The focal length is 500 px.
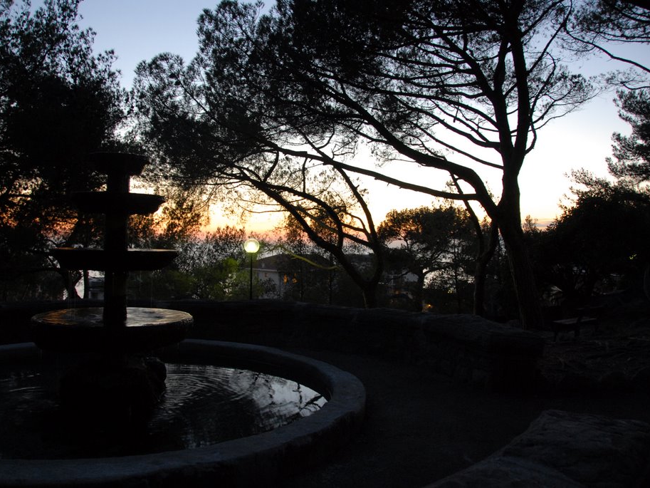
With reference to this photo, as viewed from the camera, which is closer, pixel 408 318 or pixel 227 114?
pixel 408 318

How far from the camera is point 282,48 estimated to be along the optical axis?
859cm

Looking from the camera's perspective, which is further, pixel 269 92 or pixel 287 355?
pixel 269 92

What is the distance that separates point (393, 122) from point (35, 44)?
840 centimetres

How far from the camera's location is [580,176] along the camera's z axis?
2030cm

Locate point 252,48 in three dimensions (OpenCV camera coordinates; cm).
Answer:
(-134, -362, 927)

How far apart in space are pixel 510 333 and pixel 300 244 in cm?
1867

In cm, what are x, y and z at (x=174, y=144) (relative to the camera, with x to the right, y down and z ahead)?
(-305, -203, 1015)

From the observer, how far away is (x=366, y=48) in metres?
8.36

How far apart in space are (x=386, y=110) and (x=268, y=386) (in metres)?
7.03

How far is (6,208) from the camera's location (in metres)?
11.7

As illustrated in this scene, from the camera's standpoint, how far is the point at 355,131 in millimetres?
10003

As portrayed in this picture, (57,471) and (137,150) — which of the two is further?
(137,150)

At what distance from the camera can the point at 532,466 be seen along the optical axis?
1650 mm

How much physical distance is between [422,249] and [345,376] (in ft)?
68.6

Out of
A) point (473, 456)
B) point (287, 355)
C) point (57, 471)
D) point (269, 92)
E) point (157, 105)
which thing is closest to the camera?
point (57, 471)

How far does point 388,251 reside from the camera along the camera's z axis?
54.9 feet

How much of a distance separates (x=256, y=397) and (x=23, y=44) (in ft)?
36.3

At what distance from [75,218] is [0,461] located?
11429 mm

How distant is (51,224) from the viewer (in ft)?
40.9

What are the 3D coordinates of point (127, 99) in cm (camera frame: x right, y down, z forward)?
(-513, -374, 1292)

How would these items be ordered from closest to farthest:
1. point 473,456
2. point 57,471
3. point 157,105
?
1. point 57,471
2. point 473,456
3. point 157,105

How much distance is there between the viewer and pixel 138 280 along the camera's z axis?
83.5 ft
